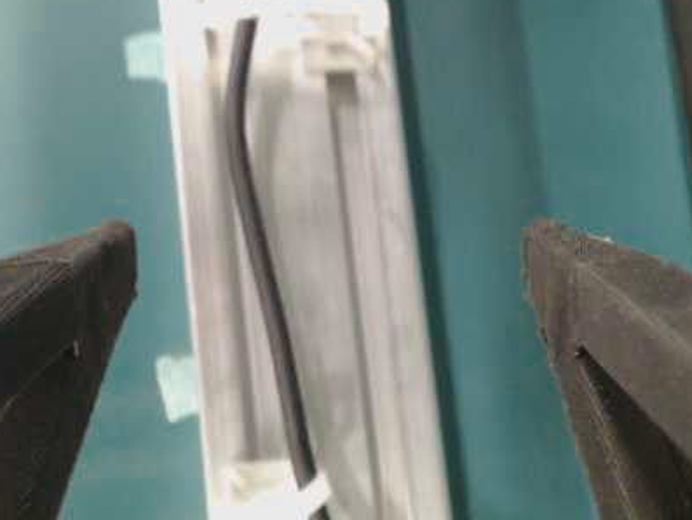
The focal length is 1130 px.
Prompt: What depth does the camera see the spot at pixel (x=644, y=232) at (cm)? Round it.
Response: 32cm.

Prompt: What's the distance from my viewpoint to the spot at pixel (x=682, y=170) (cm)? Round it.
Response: 32cm.

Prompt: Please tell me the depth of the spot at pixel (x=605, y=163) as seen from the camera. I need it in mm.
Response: 322mm.

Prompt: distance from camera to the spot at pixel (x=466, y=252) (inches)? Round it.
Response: 12in.

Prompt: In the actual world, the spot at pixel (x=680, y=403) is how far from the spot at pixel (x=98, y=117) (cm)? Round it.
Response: 24cm.

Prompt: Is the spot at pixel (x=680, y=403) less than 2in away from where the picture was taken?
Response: No.

